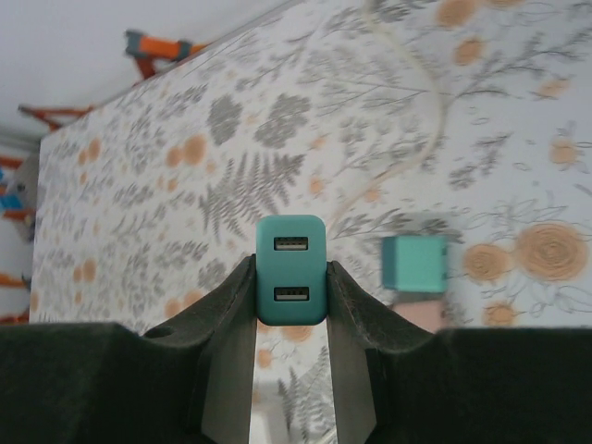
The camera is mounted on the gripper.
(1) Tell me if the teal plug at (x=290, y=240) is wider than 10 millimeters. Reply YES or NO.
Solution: YES
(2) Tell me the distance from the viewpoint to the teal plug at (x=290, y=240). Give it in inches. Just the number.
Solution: 5.1
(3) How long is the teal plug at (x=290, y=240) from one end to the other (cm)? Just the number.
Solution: 3.8
